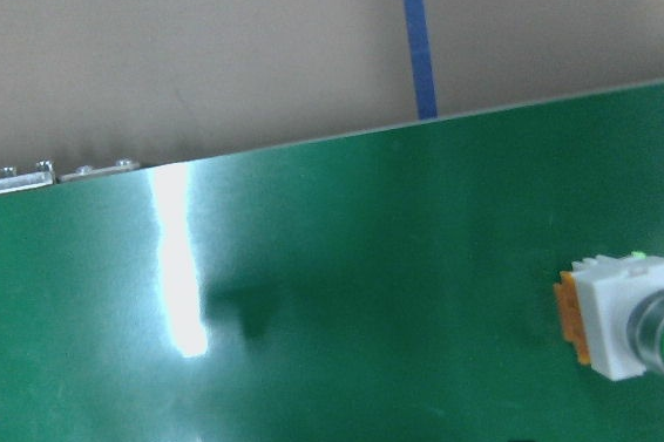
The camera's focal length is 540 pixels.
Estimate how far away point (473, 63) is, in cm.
28.6
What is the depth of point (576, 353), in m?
0.231
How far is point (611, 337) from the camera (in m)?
0.205
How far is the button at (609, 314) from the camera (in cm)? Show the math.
Physical size ≈ 4.8 cm
Edges: (609, 257), (609, 379)
Apparent size = 379 - 257 = 122 px
Distance from the camera = focal length · physical size / apparent size = 540 · 4.8 / 122 = 21.2 cm
